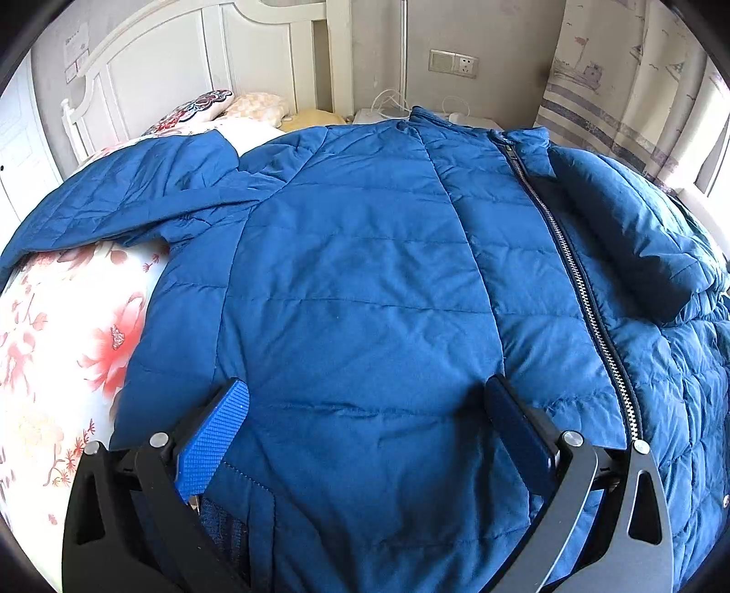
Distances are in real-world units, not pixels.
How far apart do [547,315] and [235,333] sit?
0.153 metres

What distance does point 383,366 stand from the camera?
109mm

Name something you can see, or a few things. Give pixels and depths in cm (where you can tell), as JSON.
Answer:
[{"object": "floral bedsheet", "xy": [69, 342]}, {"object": "white headboard", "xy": [160, 59]}, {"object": "blue quilted jacket", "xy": [356, 283], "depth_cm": 13.3}, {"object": "curtain", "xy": [616, 91]}]

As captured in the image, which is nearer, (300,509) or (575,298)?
(300,509)

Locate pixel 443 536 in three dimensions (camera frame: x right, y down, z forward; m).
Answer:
(0.028, 0.083, 0.072)

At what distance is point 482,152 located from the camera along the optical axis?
0.225 meters

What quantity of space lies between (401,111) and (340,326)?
2.908ft

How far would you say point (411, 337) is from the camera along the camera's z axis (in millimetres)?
115

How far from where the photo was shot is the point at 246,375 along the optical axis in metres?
0.106

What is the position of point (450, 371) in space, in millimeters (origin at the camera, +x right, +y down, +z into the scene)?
(34, 28, 107)

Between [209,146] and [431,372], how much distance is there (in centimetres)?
21.1

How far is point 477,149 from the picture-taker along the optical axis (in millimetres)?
226

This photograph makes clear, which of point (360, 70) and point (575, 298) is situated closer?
point (575, 298)

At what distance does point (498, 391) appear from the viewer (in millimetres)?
93

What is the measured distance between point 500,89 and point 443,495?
111.5 cm

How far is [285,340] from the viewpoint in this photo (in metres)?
0.114

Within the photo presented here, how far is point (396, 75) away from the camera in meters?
0.693
